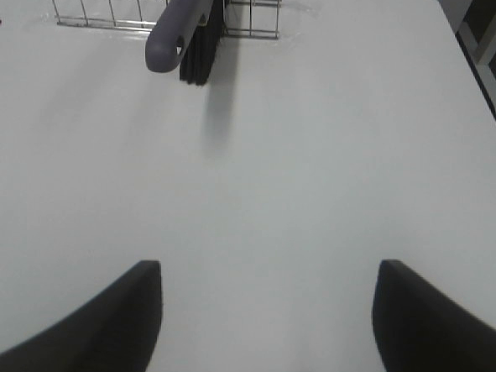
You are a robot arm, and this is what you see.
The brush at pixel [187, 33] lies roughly 11.8 in from the fingertips.
